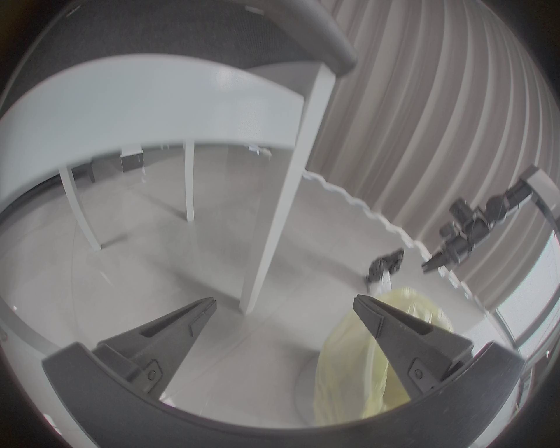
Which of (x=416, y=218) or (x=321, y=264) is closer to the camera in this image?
(x=321, y=264)

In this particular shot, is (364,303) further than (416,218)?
No

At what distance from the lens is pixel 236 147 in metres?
1.443

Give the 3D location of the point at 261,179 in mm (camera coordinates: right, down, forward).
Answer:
(-123, -299, 960)

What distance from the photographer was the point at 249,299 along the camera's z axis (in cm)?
27.1

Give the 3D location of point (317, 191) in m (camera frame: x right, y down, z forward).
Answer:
(0.272, -0.246, 1.071)

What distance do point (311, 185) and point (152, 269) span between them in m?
1.100

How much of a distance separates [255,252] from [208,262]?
27.9cm

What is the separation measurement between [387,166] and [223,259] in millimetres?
1194

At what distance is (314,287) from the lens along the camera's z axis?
451mm

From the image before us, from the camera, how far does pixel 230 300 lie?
1.140 ft

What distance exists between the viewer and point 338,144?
1.074 m

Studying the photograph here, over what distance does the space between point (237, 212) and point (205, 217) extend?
0.134 m

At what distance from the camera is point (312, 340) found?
32.1cm

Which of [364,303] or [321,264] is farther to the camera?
[321,264]

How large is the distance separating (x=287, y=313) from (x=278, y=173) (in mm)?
362

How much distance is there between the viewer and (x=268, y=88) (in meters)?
0.069

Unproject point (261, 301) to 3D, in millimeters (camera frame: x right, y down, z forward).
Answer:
(-48, 202, 372)

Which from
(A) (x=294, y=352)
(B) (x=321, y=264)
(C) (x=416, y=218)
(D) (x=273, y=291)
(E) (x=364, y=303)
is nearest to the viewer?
(E) (x=364, y=303)

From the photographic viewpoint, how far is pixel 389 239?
2.796 ft

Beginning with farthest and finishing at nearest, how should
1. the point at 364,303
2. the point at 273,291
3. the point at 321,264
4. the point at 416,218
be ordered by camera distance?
the point at 416,218 > the point at 321,264 > the point at 273,291 > the point at 364,303

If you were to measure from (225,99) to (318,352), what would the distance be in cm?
46.8

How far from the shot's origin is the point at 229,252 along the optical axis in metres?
0.462
